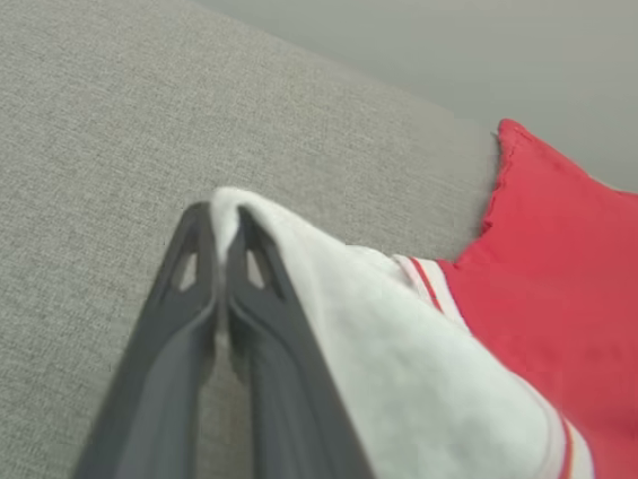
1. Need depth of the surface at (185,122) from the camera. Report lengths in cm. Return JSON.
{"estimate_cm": 26.2}
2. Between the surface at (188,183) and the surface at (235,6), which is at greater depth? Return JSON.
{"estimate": "surface at (235,6)"}
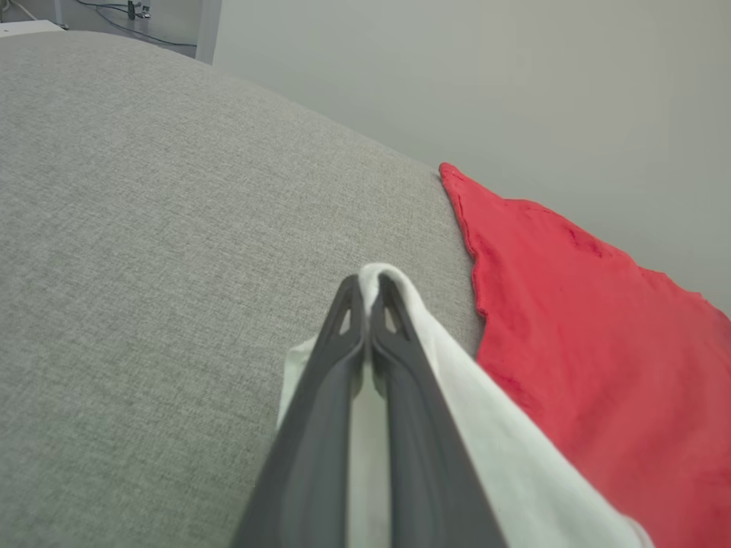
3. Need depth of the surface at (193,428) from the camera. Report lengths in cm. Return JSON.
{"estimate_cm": 12.3}
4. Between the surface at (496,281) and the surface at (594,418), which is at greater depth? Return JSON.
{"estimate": "surface at (496,281)"}
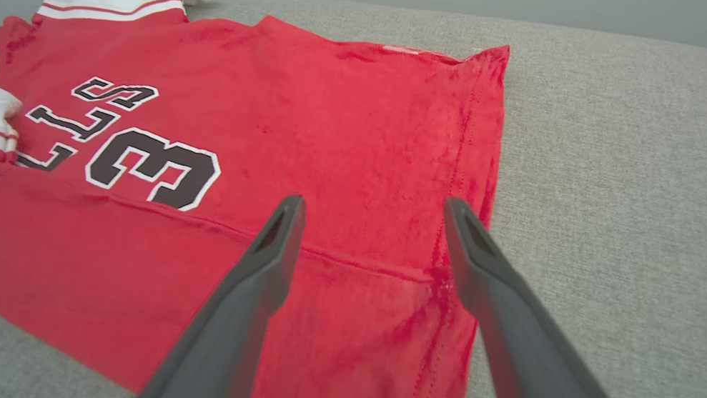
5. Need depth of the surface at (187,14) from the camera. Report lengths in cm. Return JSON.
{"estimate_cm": 31.4}
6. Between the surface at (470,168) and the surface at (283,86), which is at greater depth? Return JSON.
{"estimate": "surface at (283,86)"}
